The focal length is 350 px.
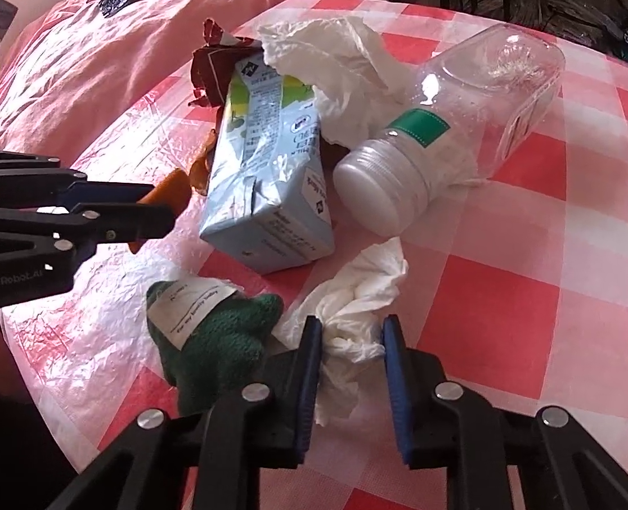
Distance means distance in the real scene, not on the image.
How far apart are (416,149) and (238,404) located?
11.0 cm

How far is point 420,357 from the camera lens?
0.306 ft

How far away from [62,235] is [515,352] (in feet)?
0.606

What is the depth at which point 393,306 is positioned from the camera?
14.2 cm

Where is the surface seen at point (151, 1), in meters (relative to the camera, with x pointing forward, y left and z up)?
(0.400, 0.277, 0.398)

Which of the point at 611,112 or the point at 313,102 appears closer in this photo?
the point at 313,102

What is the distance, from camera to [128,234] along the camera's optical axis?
141mm

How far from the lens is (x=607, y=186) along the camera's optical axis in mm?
144

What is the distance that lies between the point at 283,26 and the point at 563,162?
180 millimetres

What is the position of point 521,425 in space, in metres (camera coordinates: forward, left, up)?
(0.065, -0.049, -0.042)

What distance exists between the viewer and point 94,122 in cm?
27.8

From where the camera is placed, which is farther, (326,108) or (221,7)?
(221,7)

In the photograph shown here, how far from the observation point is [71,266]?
10.0cm

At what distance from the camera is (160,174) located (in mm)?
222

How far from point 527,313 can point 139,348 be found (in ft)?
0.598

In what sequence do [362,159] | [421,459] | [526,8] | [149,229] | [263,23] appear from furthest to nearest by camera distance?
[526,8], [263,23], [149,229], [362,159], [421,459]

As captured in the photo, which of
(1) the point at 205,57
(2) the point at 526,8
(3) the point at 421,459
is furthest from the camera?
(2) the point at 526,8

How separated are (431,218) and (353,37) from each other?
107 millimetres

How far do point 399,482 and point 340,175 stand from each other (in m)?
0.121

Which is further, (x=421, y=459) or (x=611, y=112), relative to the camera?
(x=611, y=112)

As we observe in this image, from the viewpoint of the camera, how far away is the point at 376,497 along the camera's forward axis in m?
0.102

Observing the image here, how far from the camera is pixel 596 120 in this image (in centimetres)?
17.1

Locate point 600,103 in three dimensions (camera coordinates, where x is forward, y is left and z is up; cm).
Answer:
(17.8, -21.6, 11.6)
